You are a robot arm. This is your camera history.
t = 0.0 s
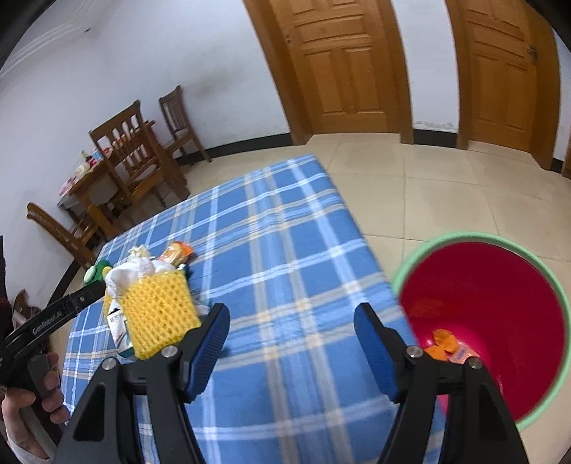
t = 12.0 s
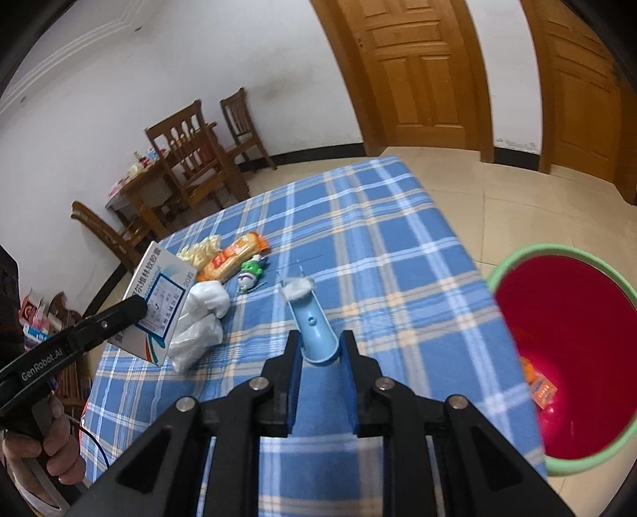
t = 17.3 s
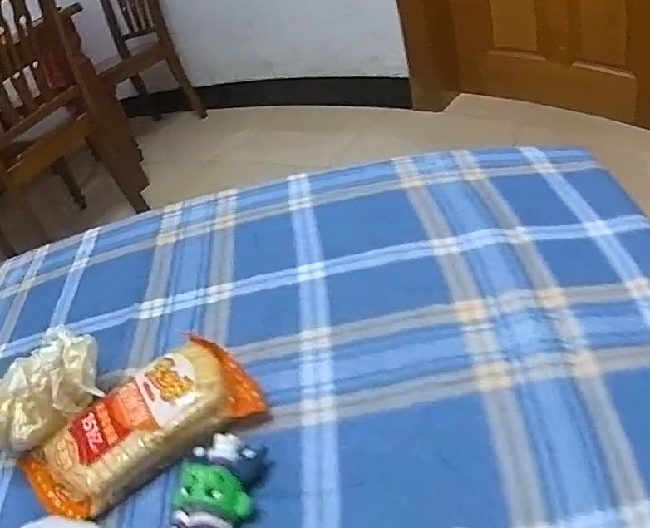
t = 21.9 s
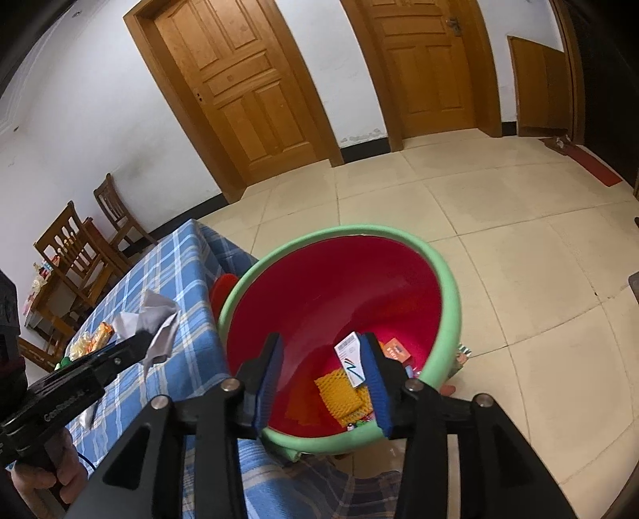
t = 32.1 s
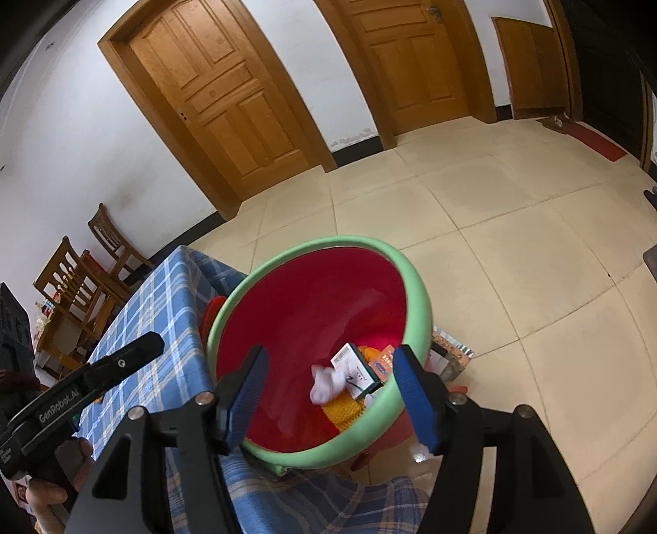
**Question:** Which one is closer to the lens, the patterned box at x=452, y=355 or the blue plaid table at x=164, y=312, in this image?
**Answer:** blue plaid table

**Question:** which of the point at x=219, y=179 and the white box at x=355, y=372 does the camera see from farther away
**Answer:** point at x=219, y=179

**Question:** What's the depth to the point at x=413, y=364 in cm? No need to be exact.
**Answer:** 10

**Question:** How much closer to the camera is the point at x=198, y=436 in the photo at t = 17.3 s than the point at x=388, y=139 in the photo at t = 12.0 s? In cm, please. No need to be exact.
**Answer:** 155

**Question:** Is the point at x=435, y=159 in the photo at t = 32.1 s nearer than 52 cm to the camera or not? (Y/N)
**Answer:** N

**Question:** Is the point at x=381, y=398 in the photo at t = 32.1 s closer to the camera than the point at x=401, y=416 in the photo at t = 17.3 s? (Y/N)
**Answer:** Y

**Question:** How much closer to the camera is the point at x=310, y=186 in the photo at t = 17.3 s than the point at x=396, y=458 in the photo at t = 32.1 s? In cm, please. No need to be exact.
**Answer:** 21

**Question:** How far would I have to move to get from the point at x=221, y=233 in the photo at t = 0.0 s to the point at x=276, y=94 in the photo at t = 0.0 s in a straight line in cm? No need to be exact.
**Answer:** 168

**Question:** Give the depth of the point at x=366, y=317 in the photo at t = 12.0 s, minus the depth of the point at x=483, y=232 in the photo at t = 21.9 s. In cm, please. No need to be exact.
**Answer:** -66

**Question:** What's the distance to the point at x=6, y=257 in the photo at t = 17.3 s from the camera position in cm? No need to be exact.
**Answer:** 152

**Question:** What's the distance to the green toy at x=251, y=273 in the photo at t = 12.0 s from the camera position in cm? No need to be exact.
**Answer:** 26

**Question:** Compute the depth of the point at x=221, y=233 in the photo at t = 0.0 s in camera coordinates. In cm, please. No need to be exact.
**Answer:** 32

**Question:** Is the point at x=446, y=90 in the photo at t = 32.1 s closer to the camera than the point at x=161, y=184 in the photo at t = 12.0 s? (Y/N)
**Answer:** Y

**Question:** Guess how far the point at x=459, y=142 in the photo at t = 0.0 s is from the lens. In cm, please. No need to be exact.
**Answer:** 122

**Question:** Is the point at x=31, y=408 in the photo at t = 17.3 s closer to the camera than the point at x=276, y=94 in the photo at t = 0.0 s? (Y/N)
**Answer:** Y

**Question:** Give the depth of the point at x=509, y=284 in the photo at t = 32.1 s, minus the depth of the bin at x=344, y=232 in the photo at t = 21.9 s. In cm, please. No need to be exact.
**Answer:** 39

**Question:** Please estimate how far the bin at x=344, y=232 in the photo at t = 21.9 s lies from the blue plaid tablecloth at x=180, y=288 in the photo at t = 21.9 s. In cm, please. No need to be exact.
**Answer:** 23

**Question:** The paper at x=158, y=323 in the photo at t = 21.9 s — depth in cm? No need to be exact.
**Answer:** 15

